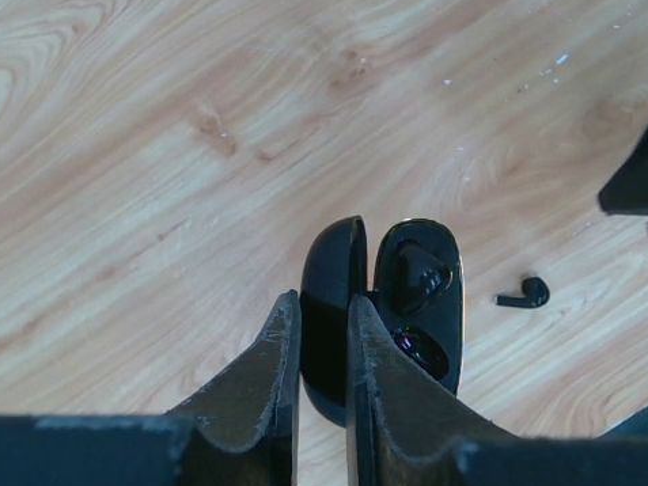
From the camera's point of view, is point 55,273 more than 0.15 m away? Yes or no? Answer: yes
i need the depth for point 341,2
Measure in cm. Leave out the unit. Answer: 34.0
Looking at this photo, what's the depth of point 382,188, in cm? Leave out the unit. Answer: 34.9
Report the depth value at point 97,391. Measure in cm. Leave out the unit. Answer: 35.3
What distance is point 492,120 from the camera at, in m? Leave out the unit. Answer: 0.348
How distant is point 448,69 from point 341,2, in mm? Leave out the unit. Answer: 74
